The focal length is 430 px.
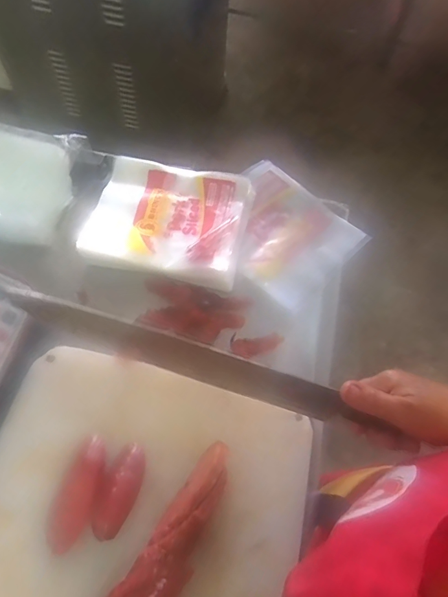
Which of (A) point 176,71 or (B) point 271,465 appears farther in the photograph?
(A) point 176,71

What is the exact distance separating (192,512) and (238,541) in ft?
0.180

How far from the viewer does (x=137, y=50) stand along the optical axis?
127.8 cm

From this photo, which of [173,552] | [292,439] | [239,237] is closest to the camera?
[173,552]

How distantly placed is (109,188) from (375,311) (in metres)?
1.237

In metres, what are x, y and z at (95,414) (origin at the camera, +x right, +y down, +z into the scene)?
(-0.126, 0.114, 0.419)

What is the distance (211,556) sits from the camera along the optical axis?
0.366 meters

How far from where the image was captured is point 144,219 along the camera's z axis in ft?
1.757

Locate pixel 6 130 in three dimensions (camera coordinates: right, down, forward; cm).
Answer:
(-27.2, -21.1, 53.5)

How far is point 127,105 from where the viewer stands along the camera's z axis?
4.811 ft

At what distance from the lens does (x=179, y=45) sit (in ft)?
4.124

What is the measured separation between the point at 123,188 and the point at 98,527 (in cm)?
38.7

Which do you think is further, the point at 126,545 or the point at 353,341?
the point at 353,341

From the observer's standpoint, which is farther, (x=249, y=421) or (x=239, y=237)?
(x=239, y=237)

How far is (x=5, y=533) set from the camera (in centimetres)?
37.7

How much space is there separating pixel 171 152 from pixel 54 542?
1494mm

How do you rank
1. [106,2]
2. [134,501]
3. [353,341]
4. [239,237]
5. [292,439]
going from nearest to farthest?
[134,501] → [292,439] → [239,237] → [106,2] → [353,341]

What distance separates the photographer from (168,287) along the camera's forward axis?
0.510m

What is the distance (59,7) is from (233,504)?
139.5 cm

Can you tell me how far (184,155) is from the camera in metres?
1.655

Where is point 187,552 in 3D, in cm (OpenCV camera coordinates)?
(-3.0, 20.7, 34.8)

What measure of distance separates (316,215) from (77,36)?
1115mm

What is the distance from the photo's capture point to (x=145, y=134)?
1.566 metres
